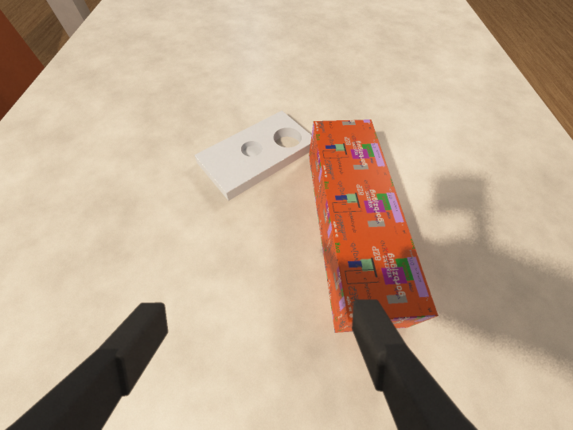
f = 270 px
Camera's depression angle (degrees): 59
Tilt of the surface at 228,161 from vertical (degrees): 90
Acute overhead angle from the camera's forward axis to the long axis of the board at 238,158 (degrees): 49
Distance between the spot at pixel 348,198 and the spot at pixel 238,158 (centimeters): 16
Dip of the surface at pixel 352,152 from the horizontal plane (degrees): 0
